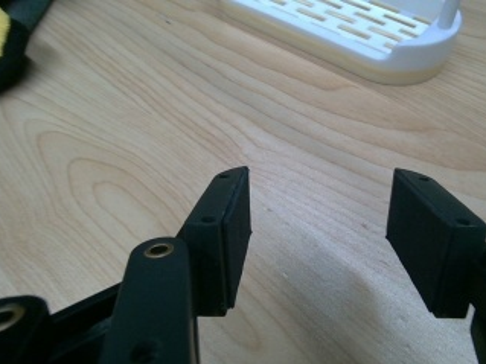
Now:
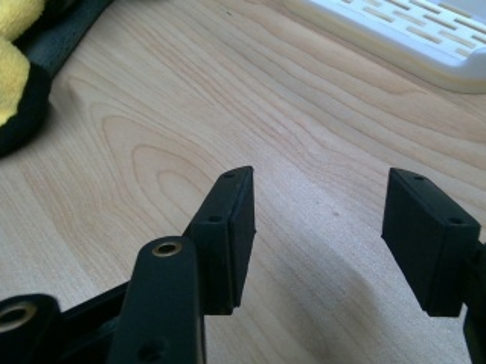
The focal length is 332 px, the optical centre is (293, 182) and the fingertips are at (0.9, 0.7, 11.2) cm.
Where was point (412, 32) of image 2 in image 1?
[342, 30]
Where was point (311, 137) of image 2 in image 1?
[246, 138]
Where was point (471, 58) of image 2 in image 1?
[395, 51]
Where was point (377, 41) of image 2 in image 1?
[309, 41]
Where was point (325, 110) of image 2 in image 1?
[260, 111]
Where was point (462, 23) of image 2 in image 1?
[390, 18]
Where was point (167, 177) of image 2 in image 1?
[103, 189]
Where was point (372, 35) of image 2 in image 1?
[305, 35]
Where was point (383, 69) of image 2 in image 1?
[316, 66]
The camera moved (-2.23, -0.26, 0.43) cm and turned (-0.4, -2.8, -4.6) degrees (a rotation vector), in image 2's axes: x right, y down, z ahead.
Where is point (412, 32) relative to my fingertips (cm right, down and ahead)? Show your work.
Same point in image 1: (342, 30)
Lens distortion: small
Without the rotation = (342, 30) rotated by (0.4, 2.8, 4.6) degrees = (371, 31)
Parallax in x = 371 - 412 = -41 px
Pixels from centre = 371 - 293 = 78 px
Depth = (focal length × move right - pixels from centre × move ahead) / parallax = (332 × (-2.23) - 78 × 0.43) / (-41) = (-740.36 - 33.54) / (-41) = -773.9 / (-41) = 18.9 cm
Right of the camera = (x - centre x) × depth / focal length = (412 - 293) × 18.9 / 332 = 6.8 cm
Down from the camera = (y - centre y) × depth / focal length = (32 - 182) × 18.9 / 332 = -8.5 cm
Offset = (right, down, depth) - fingertips = (6.8, -8.5, 18.9) - (0.9, 0.7, 11.2) = (5.9, -9.2, 7.7) cm
Is that point where the fingertips would close? no
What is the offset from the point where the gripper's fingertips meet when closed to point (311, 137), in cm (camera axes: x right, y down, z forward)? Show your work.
Same point in image 1: (246, 138)
Lens distortion: small
Without the rotation = (246, 138) rotated by (0.4, 2.8, 4.6) degrees = (266, 133)
Parallax in x = 266 - 311 = -45 px
Pixels from centre = 266 - 293 = -27 px
Depth = (focal length × move right - pixels from centre × move ahead) / parallax = (332 × (-2.23) - (-27) × 0.43) / (-45) = (-740.36 - (-11.61)) / (-45) = -728.75 / (-45) = 16.2 cm
Right of the camera = (x - centre x) × depth / focal length = (311 - 293) × 16.2 / 332 = 0.9 cm
Down from the camera = (y - centre y) × depth / focal length = (137 - 182) × 16.2 / 332 = -2.2 cm
Offset = (right, down, depth) - fingertips = (0.9, -2.2, 16.2) - (0.9, 0.7, 11.2) = (0.0, -2.9, 5.0) cm
Is that point where the fingertips would close? no
